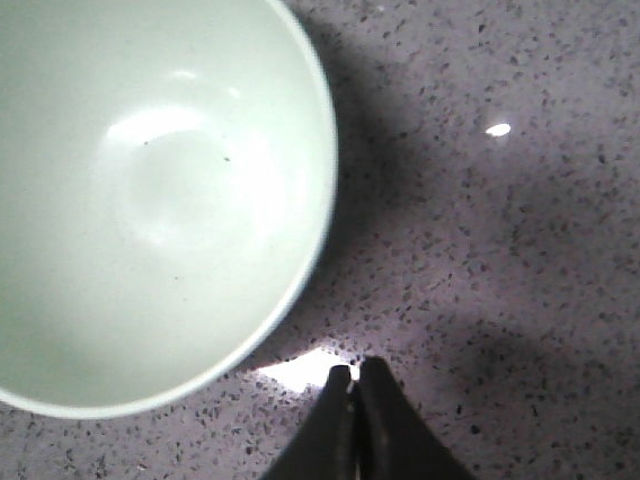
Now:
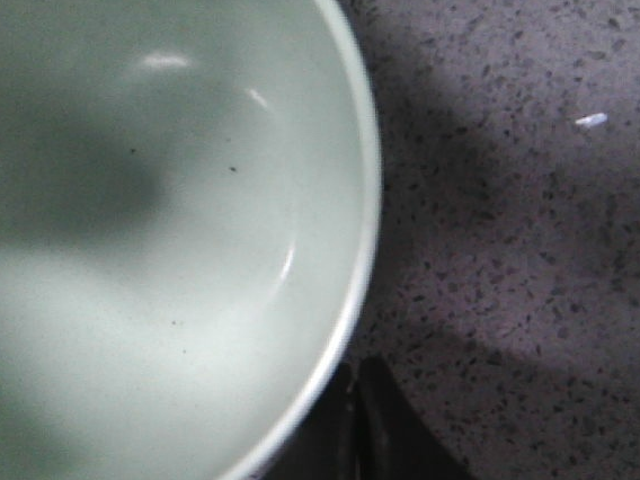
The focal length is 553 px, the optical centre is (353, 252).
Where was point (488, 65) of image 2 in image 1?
[423, 87]
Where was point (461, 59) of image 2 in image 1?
[403, 81]
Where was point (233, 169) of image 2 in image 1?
[227, 159]
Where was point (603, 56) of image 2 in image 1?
[506, 84]
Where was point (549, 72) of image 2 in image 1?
[467, 94]
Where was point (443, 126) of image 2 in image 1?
[389, 131]
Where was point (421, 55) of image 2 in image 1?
[374, 78]
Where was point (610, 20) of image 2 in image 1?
[511, 58]
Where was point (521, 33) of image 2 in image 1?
[447, 64]
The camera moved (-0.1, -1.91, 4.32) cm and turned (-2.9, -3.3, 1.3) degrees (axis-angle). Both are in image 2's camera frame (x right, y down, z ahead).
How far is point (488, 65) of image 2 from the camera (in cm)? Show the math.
Same point in image 1: (423, 87)
Lens distortion: small
Corrected for the turn = (423, 87) rotated by (2.9, 3.3, -1.3) degrees = (453, 52)
Parallax in x = 453 - 488 = -35 px
Pixels from centre = 453 - 353 = 100 px
Depth = (focal length * move right - pixels from centre * move ahead) / parallax = (553 * (-0.1) - 100 * 4.32) / (-35) = (-55.3 - 432) / (-35) = -487.3 / (-35) = 13.9 cm
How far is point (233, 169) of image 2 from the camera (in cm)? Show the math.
Same point in image 1: (227, 159)
Lens distortion: small
Corrected for the turn = (227, 159) rotated by (2.9, 3.3, -1.3) degrees = (257, 134)
Parallax in y = 134 - 169 = -35 px
Pixels from centre = 134 - 252 = -118 px
Depth = (focal length * move down - pixels from centre * move ahead) / parallax = (553 * (-1.91) - (-118) * 4.32) / (-35) = (-1056.23 - (-509.76)) / (-35) = -546.47 / (-35) = 15.6 cm
